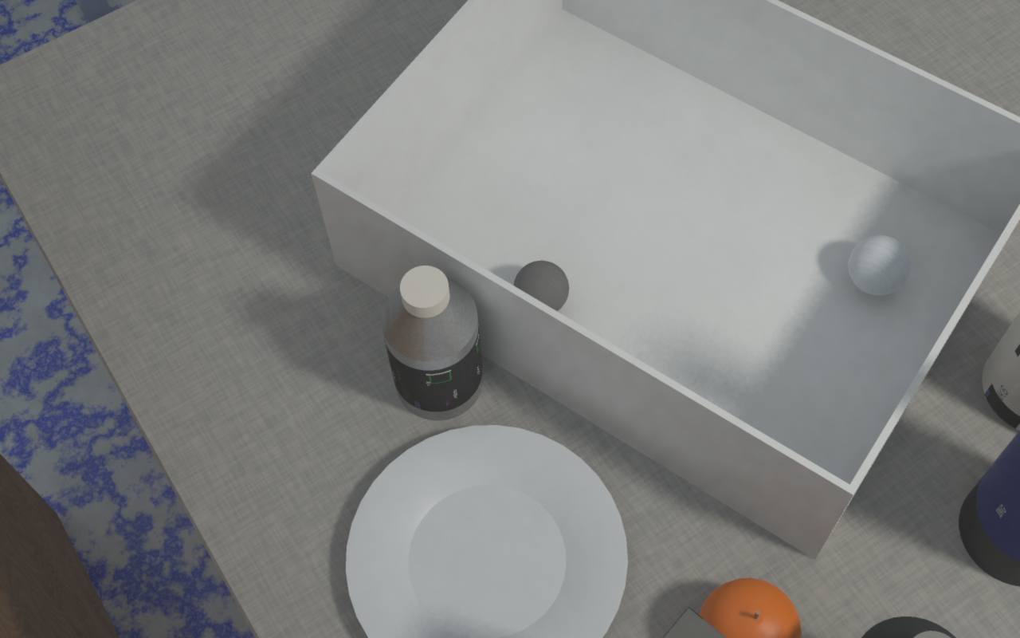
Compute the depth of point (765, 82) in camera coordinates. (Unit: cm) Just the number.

100.1

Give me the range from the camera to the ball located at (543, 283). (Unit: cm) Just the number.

91.7

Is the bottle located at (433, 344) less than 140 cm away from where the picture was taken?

Yep.

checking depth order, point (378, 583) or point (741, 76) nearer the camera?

point (378, 583)

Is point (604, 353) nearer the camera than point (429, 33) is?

Yep.

